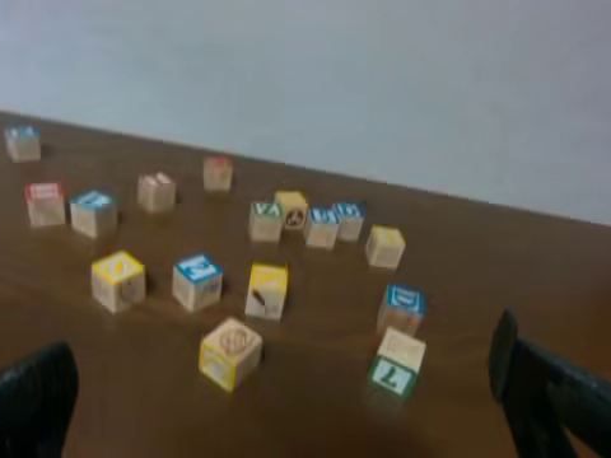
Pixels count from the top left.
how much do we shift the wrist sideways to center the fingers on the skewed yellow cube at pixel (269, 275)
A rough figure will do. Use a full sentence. The horizontal offset in the image from the tool tip to the skewed yellow cube at pixel (269, 275) is 1 cm left.
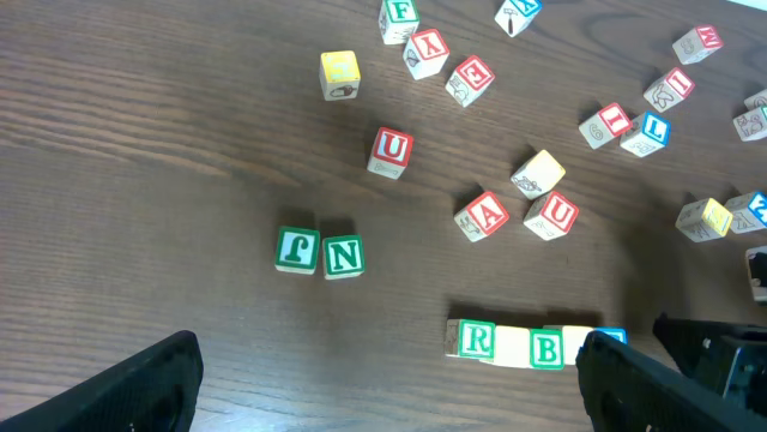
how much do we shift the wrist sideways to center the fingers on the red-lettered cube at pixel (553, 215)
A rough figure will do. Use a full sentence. The horizontal offset in the image from the tool tip to the red-lettered cube at pixel (553, 215) is 15 cm right.
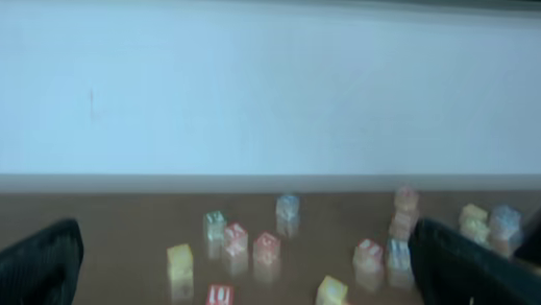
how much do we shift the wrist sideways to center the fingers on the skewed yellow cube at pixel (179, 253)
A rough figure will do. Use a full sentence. The horizontal offset in the image from the tool tip to the skewed yellow cube at pixel (179, 253) is 9 cm left.
